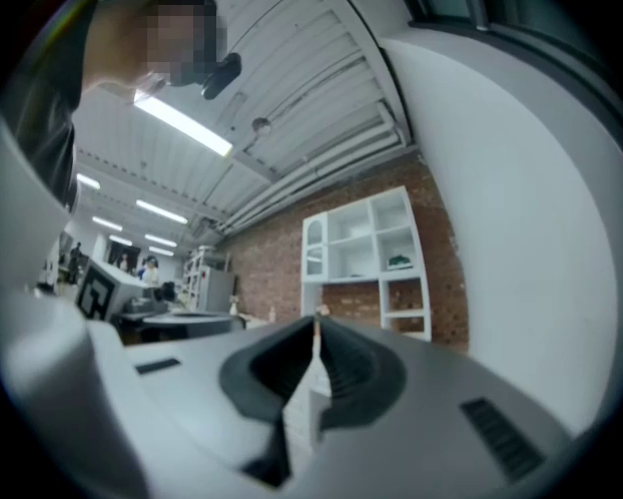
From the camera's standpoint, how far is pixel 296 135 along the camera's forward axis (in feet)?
5.141

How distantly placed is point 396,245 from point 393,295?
41.1 centimetres

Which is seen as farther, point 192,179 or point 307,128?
point 192,179

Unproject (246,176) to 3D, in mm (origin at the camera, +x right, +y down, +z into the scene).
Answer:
(-1069, -1188, 2229)

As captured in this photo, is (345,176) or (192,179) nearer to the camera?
(345,176)

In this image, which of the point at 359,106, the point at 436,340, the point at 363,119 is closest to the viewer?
the point at 436,340

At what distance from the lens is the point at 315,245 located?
137.7cm

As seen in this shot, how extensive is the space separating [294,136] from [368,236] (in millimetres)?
1508

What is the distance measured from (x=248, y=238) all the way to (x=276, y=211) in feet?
2.980

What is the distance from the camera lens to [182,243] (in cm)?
458.5

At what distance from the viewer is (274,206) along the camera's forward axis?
7.723 ft

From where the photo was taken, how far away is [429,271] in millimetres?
1001

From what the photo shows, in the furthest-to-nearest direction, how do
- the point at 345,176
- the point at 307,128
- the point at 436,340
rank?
the point at 345,176
the point at 307,128
the point at 436,340

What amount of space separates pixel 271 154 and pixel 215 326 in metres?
2.252

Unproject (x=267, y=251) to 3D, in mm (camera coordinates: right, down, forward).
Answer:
(-716, 27, 2432)

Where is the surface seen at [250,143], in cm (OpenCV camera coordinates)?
(-80.4, -138.2, 165.8)

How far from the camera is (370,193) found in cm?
150.0

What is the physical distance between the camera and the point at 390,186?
4.496ft

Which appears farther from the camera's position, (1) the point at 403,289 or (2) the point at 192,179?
(2) the point at 192,179

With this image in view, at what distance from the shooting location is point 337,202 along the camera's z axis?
176.2 cm

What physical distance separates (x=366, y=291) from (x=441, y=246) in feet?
2.416

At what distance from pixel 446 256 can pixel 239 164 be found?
2.472 metres

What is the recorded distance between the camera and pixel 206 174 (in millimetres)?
2118
